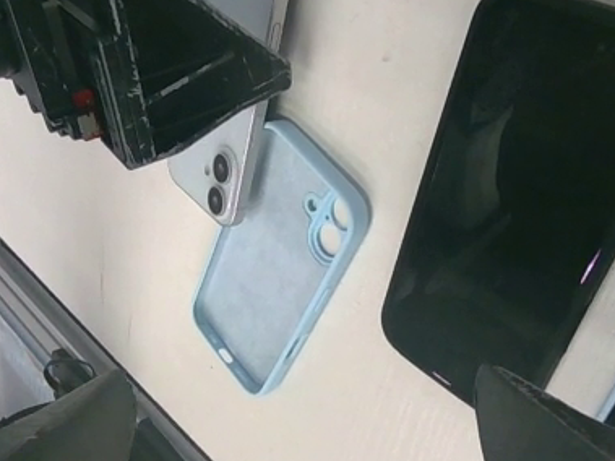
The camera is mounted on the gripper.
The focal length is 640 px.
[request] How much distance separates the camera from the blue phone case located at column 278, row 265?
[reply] About 33.5 centimeters
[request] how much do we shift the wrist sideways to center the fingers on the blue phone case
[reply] Left: 1.6 centimeters
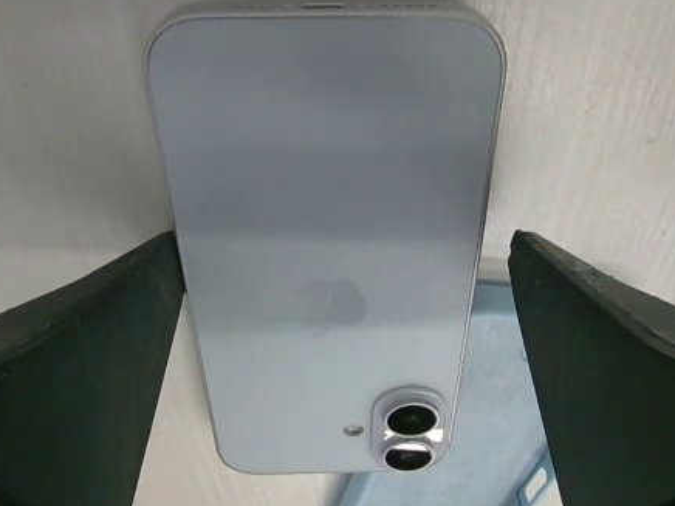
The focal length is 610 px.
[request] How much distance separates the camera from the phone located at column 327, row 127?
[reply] About 12.2 centimeters
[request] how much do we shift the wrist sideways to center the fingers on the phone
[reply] Left: 0.4 centimeters
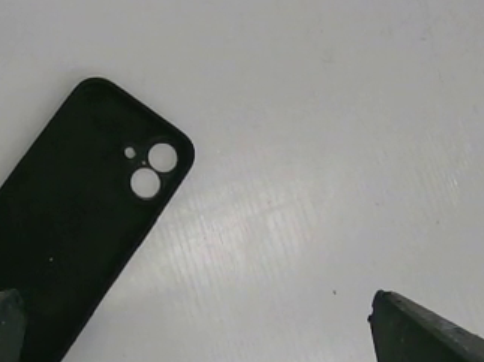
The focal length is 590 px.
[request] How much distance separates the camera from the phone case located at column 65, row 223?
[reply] About 31.0 centimeters
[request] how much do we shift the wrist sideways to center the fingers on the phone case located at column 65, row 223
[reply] Left: 7.1 centimeters
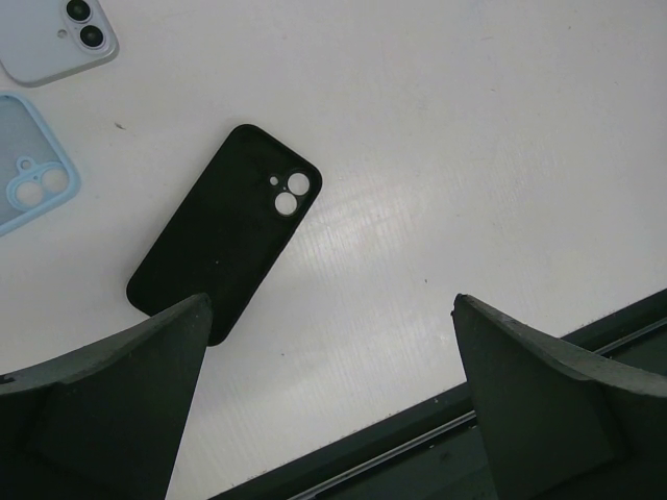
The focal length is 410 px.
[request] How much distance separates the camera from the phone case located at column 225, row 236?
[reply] About 29.0 centimeters
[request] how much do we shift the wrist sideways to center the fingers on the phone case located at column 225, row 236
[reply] Left: 7.7 centimeters
